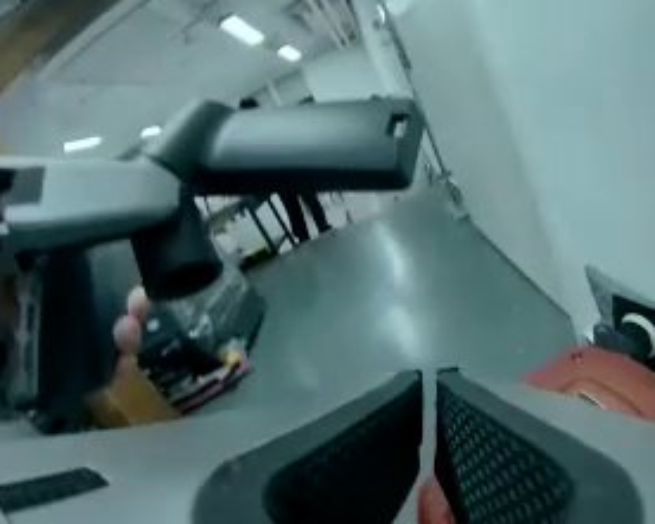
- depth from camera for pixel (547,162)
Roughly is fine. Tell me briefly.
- The depth of pixel (547,162) is 49 centimetres.
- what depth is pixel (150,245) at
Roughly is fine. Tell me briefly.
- The camera sees pixel (150,245) at a depth of 17 centimetres.
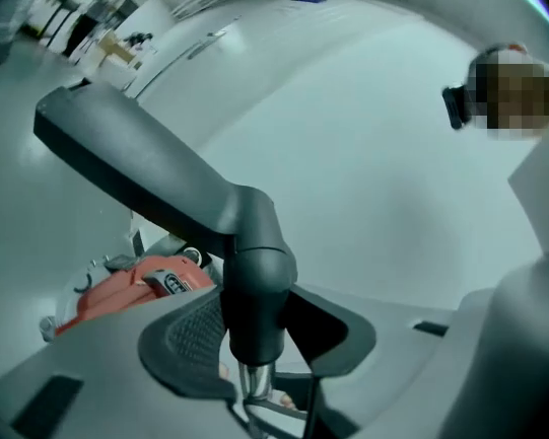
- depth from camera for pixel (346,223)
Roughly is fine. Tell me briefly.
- The depth of pixel (346,223) is 33 centimetres.
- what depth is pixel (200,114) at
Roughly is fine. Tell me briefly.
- The camera sees pixel (200,114) at a depth of 52 centimetres.
